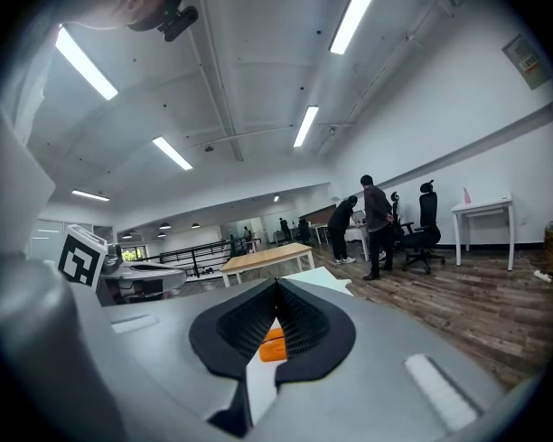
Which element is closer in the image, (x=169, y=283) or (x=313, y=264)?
(x=169, y=283)

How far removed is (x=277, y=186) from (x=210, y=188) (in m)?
1.79

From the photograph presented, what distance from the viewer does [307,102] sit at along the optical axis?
6.492 feet

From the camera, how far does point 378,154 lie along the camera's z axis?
6.671 feet

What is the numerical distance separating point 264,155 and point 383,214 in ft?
10.52

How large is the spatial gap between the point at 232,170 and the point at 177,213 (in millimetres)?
1939

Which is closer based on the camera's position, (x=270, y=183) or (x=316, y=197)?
(x=270, y=183)

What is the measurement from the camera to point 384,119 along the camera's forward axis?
160.6 cm

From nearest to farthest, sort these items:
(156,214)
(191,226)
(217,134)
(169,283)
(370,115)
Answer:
(169,283) → (370,115) → (217,134) → (156,214) → (191,226)

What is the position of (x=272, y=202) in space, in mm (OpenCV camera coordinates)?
(-150, -657, 4911)

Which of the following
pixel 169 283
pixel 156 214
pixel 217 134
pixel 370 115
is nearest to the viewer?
pixel 169 283

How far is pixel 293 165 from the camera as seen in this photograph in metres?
3.59

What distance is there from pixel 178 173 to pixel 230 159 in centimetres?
158.7

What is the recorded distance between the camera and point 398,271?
1454 millimetres

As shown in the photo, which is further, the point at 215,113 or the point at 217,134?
the point at 217,134

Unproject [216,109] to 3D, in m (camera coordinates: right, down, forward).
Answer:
(-1.002, -1.817, 1.745)

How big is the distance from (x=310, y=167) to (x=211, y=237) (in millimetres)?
3915

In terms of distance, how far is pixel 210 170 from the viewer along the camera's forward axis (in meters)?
3.38

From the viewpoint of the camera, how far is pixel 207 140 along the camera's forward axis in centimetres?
259.1

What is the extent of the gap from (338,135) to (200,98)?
9.855ft

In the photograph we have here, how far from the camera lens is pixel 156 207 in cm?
320.9

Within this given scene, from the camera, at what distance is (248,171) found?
348.8cm

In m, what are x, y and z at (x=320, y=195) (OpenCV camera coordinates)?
(1.550, -0.889, 4.638)
